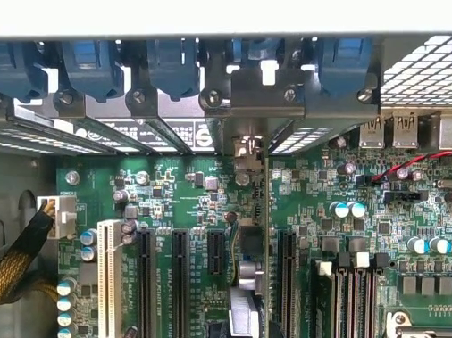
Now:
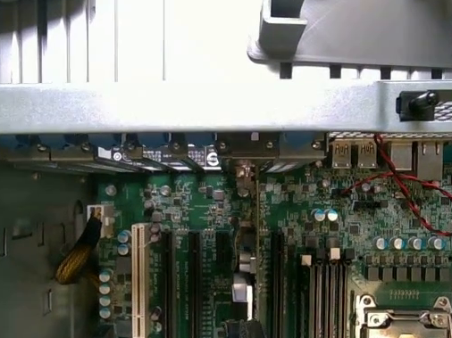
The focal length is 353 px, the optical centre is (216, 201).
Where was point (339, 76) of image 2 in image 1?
hidden
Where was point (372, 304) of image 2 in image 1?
[407, 323]
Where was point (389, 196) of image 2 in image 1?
[429, 186]
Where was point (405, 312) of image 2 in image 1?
[450, 334]
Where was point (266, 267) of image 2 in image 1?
[272, 276]
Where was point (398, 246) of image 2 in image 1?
[442, 249]
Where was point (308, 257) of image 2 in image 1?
[328, 264]
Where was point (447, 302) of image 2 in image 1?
out of view
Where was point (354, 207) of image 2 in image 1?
[384, 199]
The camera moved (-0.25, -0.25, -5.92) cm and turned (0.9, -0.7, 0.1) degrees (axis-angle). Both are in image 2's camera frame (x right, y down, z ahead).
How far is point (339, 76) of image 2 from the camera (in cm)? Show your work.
In image 1: hidden, so can't triangulate
Estimated depth ~ 27.7 cm
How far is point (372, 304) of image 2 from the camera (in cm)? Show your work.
In image 1: (407, 323)
Lens distortion: small
Without the rotation = (407, 323) rotated by (-0.9, 0.7, -0.1) degrees = (414, 330)
Disparity in x = 414 - 372 = 42 px
Pixels from centre = 414 - 216 = 198 px
Depth = (focal length * move right - pixels from centre * move ahead) / disparity = (353 * (-0.25) - 198 * (-5.92)) / 42 = (-88.25 - (-1172.16)) / 42 = 1083.91 / 42 = 25.8 cm
